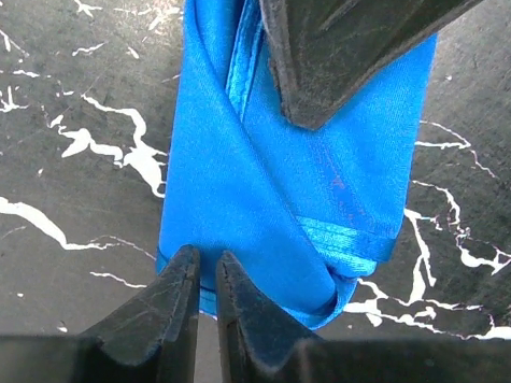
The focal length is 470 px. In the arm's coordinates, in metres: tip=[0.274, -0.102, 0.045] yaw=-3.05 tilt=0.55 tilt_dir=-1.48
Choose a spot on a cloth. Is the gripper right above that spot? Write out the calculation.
Cloth: at (286, 194)
Spot straight below the gripper: (206, 244)
Gap right in the picture ≈ 0.028 m
Gap up in the picture ≈ 0.017 m
Picture right, in the arm's axes = (cos(yaw), sin(yaw)) = (cos(-3.05), sin(-3.05)) = (-0.996, -0.091)
Picture up, in the arm's axes = (-sin(yaw), cos(yaw)) = (0.091, -0.996)
Move = gap right × picture right + gap up × picture up = 0.028 × (-0.996, -0.091) + 0.017 × (0.091, -0.996) = (-0.026, -0.019) m
Target = tip + move = (0.274, -0.102) + (-0.026, -0.019) = (0.248, -0.121) m
Length of the move = √((-0.026)² + (-0.019)²) = 0.032 m
Lined up (within 0.02 m)? 0.032 ≥ 0.02, so no
